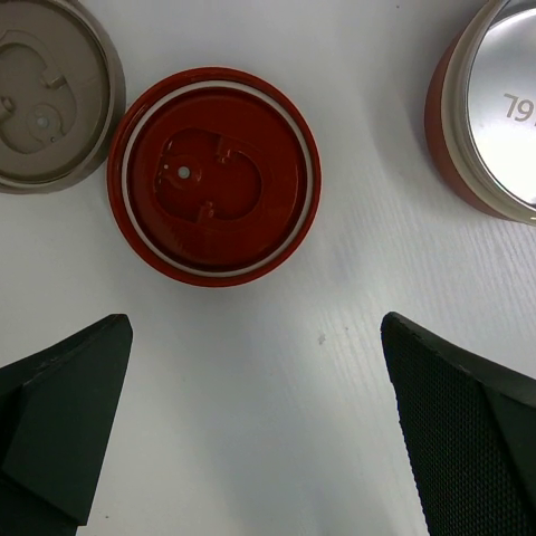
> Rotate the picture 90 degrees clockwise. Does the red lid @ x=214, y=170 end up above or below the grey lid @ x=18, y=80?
below
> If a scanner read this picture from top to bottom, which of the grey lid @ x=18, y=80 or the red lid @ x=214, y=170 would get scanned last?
the red lid
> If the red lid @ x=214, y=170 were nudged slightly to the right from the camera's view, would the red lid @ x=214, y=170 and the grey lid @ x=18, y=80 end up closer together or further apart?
further apart
